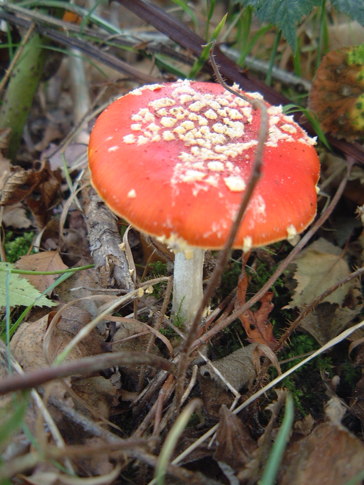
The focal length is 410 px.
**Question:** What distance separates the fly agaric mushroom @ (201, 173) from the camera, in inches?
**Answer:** 6.3 in.

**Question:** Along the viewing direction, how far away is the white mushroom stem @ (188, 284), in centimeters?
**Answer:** 21.4 cm.

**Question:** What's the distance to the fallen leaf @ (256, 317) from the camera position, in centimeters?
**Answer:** 21.3 cm.

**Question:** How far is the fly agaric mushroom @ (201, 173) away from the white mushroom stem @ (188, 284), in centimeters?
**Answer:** 7.2 cm.

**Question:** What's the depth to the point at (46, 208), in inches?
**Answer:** 10.5 in.

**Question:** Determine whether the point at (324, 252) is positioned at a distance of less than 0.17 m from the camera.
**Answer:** No.

